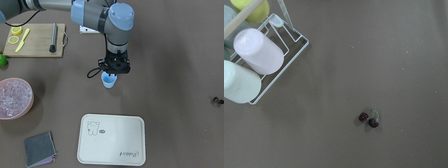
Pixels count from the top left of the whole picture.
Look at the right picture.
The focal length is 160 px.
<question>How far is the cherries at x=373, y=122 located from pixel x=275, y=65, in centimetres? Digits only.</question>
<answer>27.9</answer>
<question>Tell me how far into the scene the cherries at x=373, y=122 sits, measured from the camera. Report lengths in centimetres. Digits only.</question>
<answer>42.5</answer>
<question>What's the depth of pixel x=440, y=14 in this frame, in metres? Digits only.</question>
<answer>0.519</answer>
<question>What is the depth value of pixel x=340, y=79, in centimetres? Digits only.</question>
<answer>45.7</answer>
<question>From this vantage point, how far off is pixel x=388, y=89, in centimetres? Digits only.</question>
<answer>46.5</answer>
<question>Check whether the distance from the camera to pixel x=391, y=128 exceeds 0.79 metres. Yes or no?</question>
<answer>no</answer>
